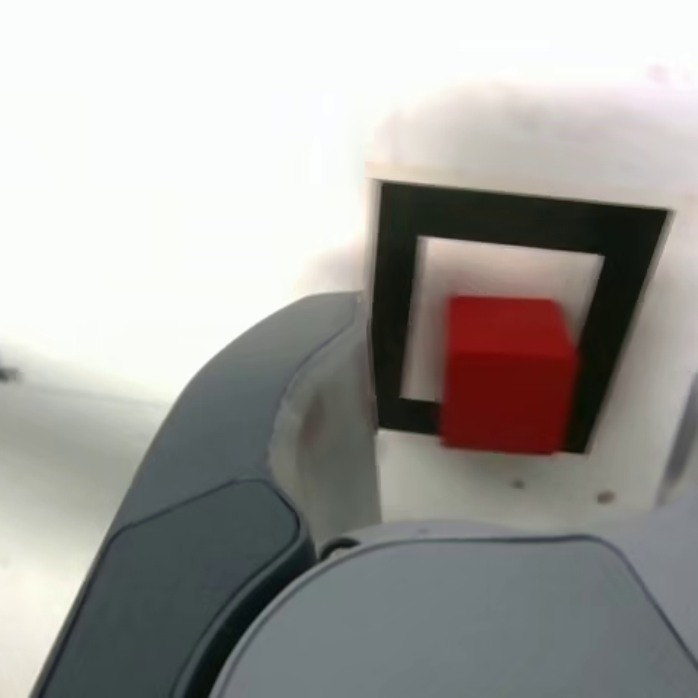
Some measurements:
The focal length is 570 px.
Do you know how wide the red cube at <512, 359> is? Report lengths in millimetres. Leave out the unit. 40
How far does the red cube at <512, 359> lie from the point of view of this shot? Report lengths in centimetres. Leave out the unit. 17.5
